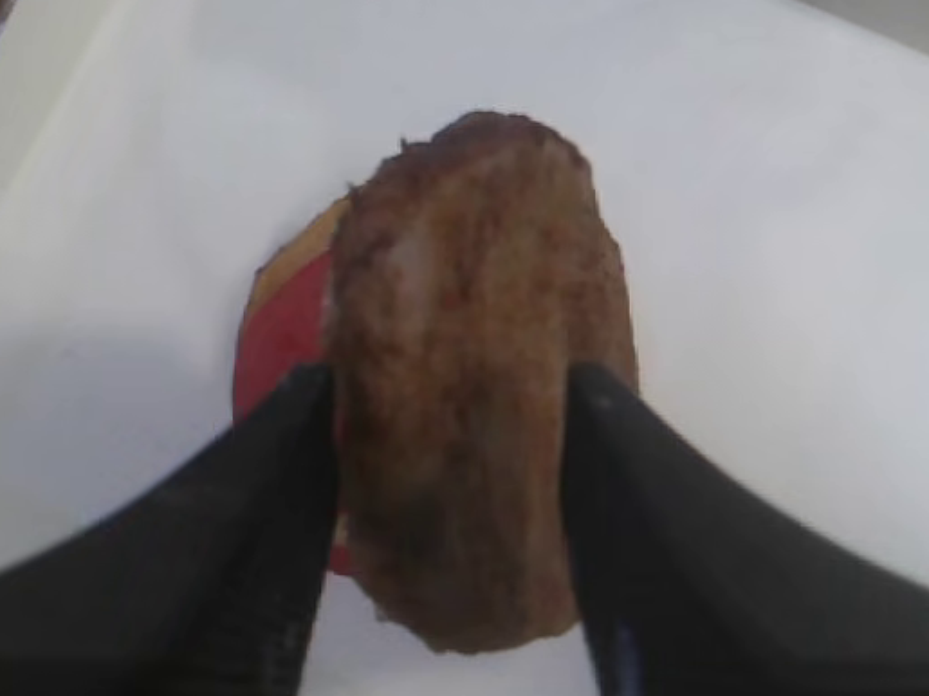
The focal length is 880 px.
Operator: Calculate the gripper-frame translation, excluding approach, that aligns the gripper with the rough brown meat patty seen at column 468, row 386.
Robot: Right: 0.002 m / up: 0.007 m
